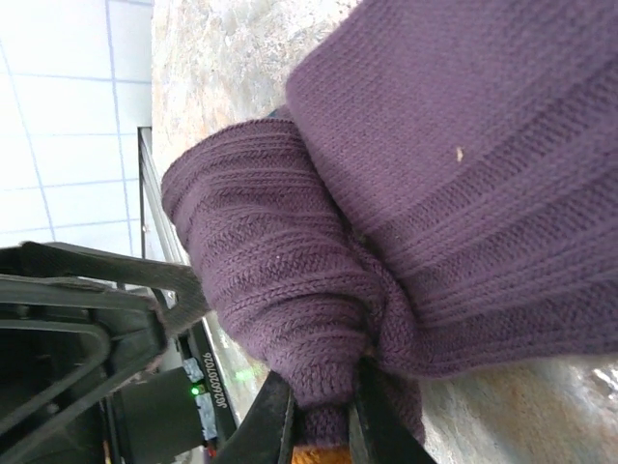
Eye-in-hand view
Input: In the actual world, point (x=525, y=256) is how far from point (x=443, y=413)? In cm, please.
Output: 4.8
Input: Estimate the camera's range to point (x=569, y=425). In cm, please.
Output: 6.6
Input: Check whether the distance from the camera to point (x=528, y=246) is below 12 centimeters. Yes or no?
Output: yes
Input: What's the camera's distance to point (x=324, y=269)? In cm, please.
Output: 8.4
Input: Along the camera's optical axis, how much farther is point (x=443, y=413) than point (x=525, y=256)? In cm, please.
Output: 2.5
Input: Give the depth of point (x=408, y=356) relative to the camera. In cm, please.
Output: 8.6
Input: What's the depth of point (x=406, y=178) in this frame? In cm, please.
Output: 8.4
